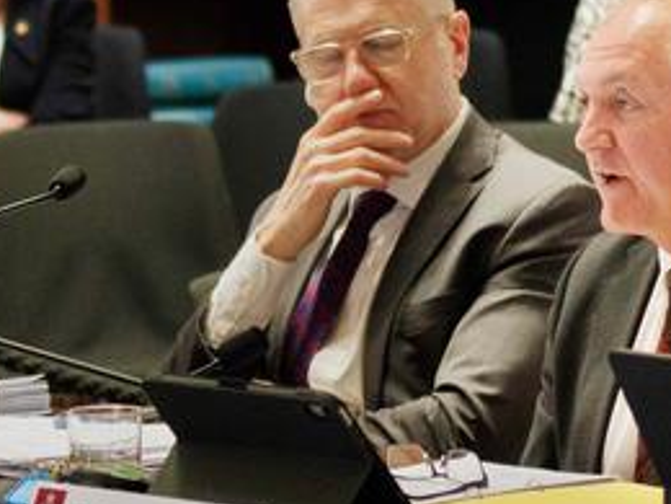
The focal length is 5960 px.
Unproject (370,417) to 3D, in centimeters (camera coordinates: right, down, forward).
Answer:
(4, 19, 700)

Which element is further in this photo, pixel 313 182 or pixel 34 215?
pixel 34 215

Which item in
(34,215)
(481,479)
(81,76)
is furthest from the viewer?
(81,76)

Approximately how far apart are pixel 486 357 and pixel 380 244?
1.29ft

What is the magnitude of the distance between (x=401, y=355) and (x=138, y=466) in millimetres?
1430

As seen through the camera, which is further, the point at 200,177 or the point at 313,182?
the point at 200,177

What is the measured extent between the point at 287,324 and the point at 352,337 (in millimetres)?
134

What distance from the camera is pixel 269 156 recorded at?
36.0 feet

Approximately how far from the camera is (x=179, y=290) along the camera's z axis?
381 inches

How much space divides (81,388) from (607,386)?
191 cm

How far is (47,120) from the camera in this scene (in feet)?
38.6

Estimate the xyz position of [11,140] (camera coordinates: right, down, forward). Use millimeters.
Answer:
(-508, -174, 9363)

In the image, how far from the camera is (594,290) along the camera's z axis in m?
6.49

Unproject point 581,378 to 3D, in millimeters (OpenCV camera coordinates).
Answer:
(266, 137, 6428)

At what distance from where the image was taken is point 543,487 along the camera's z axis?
5.89 m

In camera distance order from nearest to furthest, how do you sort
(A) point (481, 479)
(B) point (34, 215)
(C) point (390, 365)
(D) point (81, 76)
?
(A) point (481, 479) → (C) point (390, 365) → (B) point (34, 215) → (D) point (81, 76)

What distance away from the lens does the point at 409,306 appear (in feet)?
23.8

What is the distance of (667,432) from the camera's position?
4.93m

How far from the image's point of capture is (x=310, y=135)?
24.3ft

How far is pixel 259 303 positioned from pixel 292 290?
0.17 feet

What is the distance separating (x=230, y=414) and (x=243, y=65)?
8.56m

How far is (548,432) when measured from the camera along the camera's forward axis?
6.52 metres

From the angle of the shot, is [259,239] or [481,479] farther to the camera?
[259,239]
